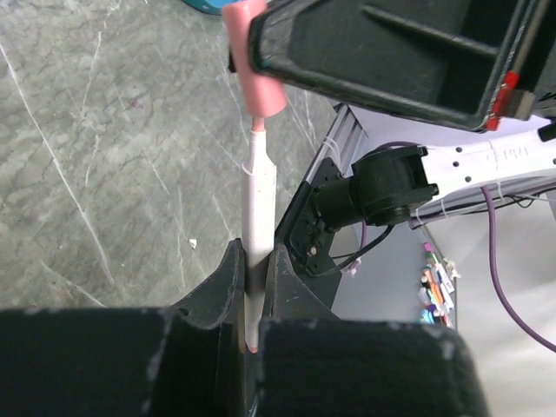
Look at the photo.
point <78, 85> depth (inches): 10.8
which farther point <175, 174> or point <505, 29>: point <175, 174>
farther of point <145, 207> and point <74, 358>: point <145, 207>
point <230, 99> z distance from camera (inches): 16.4
depth to point <440, 47> (inches): 4.3
